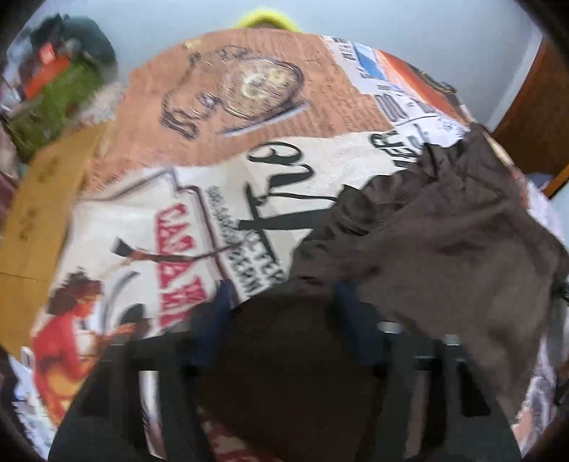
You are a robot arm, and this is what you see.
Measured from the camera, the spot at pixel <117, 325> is 11.5 centimeters away.
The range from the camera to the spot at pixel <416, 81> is 32.6 centimeters.
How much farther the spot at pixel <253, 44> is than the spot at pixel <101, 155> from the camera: 8.3 centimeters.
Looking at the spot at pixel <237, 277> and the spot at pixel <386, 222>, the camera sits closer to the spot at pixel <386, 222>.
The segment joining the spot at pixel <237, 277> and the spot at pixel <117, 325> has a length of 10.3 centimeters.
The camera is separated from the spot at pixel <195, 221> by 19.8 centimeters.
